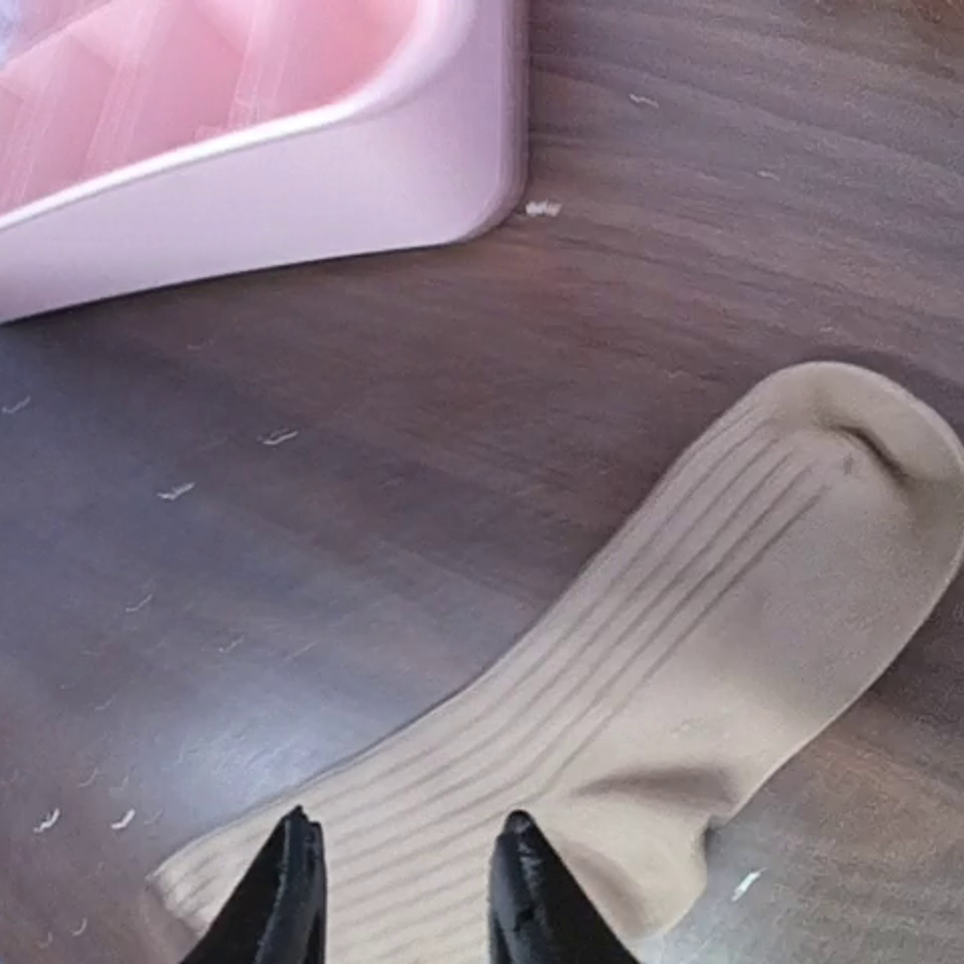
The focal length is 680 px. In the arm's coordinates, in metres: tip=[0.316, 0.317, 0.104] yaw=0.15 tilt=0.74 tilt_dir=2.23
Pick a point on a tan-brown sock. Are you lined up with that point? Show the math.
Tan-brown sock: pixel (798, 543)
Spot straight below the gripper: (545, 742)
Gap right in the image ≈ 0.071 m
Gap up in the image ≈ 0.048 m
Image right, in the arm's axes = (cos(yaw), sin(yaw)) = (cos(0.15), sin(0.15)) = (0.989, 0.149)
Image up, in the arm's axes = (-sin(yaw), cos(yaw)) = (-0.149, 0.989)
Move = gap right * image right + gap up * image up = 0.071 * (0.989, 0.149) + 0.048 * (-0.149, 0.989) = (0.063, 0.058) m
Goal = tip + move = (0.316, 0.317) + (0.063, 0.058) = (0.379, 0.375) m
Distance to move = sqrt(0.063^2 + 0.058^2) = 0.086 m
Lined up (within 0.02 m)? 0.086 >= 0.02, so no
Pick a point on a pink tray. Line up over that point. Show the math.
Pink tray: pixel (388, 115)
Spot straight below the gripper: (545, 742)
Gap right in the image ≈ -0.005 m
Gap up in the image ≈ 0.140 m
Image right, in the arm's axes = (cos(yaw), sin(yaw)) = (cos(0.15), sin(0.15)) = (0.989, 0.149)
Image up, in the arm's axes = (-sin(yaw), cos(yaw)) = (-0.149, 0.989)
Move = gap right * image right + gap up * image up = -0.005 * (0.989, 0.149) + 0.140 * (-0.149, 0.989) = (-0.026, 0.138) m
Goal = tip + move = (0.316, 0.317) + (-0.026, 0.138) = (0.290, 0.455) m
Distance to move = sqrt((-0.026)^2 + 0.138^2) = 0.140 m
Already lined up (within 0.02 m)? 0.140 >= 0.02, so no
